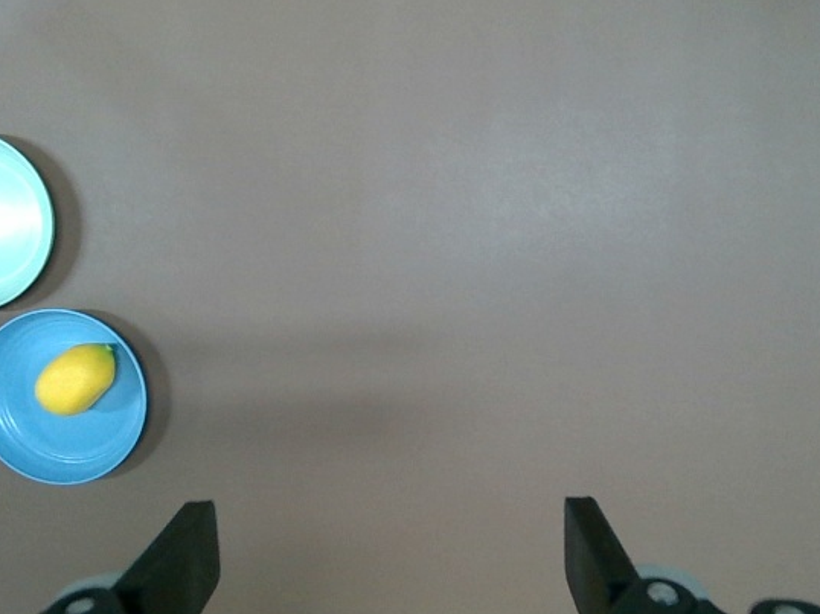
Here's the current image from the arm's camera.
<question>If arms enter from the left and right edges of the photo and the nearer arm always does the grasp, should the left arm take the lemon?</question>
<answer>yes</answer>
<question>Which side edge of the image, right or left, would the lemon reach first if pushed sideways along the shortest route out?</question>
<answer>left</answer>
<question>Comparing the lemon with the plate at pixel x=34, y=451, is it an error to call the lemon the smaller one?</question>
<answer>no</answer>
